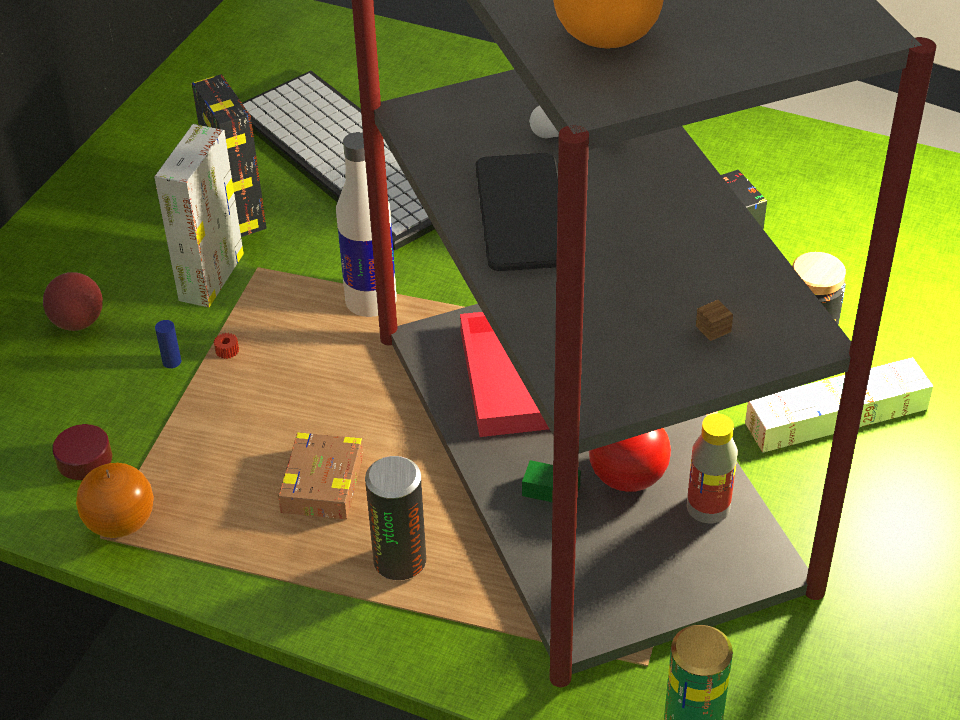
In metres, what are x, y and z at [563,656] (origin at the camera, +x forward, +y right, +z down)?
(1.557, 0.077, 0.272)

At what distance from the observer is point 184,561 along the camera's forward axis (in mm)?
1710

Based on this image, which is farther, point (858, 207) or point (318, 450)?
point (858, 207)

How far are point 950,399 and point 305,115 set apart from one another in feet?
2.950

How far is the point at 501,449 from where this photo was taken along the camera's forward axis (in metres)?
1.783

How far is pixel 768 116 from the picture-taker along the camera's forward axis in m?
2.215

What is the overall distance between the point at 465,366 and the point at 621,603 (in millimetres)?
360

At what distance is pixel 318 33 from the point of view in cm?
237.0

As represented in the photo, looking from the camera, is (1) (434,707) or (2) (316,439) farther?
(2) (316,439)

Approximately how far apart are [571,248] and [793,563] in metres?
0.592

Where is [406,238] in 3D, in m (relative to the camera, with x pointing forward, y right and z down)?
(2.039, -0.088, -0.146)

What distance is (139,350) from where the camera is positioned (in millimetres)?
1927

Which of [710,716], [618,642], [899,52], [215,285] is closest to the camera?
[899,52]

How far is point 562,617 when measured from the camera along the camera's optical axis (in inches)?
59.64

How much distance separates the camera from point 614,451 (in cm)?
169.0

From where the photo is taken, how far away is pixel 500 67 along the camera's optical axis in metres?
2.304

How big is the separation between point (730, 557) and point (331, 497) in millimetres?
406
